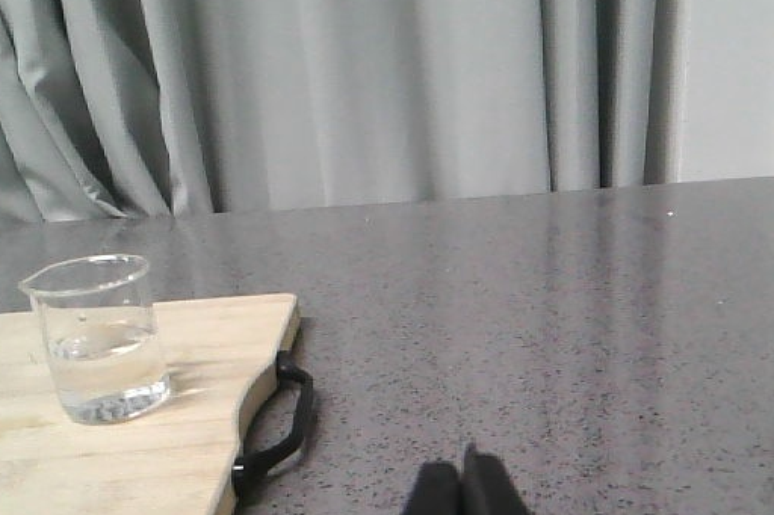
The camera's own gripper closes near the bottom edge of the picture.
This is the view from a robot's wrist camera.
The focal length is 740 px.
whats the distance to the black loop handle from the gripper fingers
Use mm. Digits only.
195
